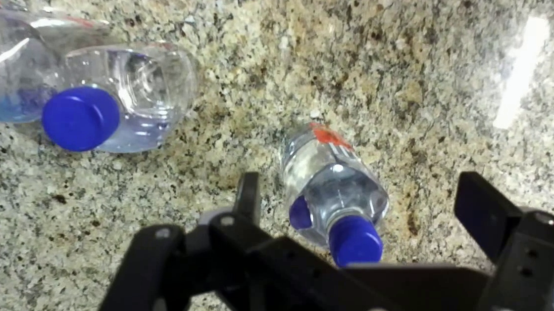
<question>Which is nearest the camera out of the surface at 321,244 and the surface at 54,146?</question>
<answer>the surface at 321,244</answer>
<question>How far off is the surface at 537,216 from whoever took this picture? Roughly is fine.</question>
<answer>116 mm</answer>
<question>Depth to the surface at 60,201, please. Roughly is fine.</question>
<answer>384 mm</answer>
